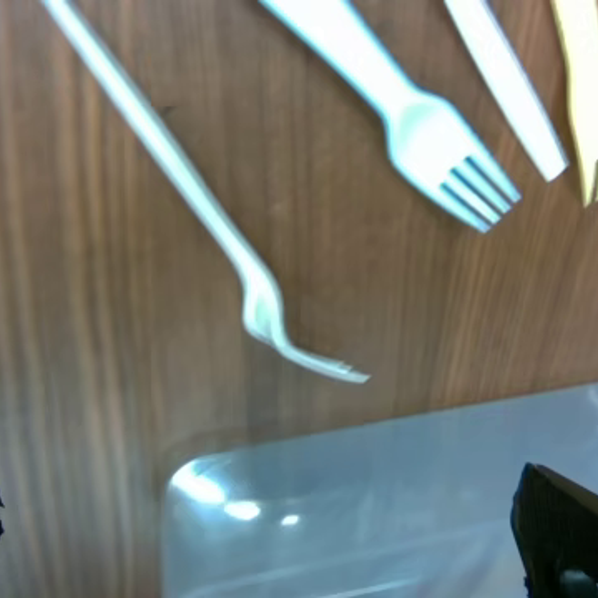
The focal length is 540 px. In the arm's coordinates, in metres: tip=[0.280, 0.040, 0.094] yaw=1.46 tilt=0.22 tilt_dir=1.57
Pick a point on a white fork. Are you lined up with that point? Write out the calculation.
White fork: pixel (441, 156)
Where the gripper would land: (190, 268)
Error right in the image: about 0.088 m
Error up in the image: about 0.038 m
Image right, in the arm's axes = (cos(yaw), sin(yaw)) = (cos(1.46), sin(1.46)) = (0.111, 0.994)
Image up, in the arm's axes = (-sin(yaw), cos(yaw)) = (-0.994, 0.111)
Move = error right * image right + error up * image up = 0.088 * (0.111, 0.994) + 0.038 * (-0.994, 0.111) = (-0.028, 0.092) m
New position = tip + move = (0.280, 0.040) + (-0.028, 0.092) = (0.252, 0.132) m
Length of the move = sqrt((-0.028)^2 + 0.092^2) = 0.096 m
Lined up (within 0.02 m)? 0.096 >= 0.02, so no
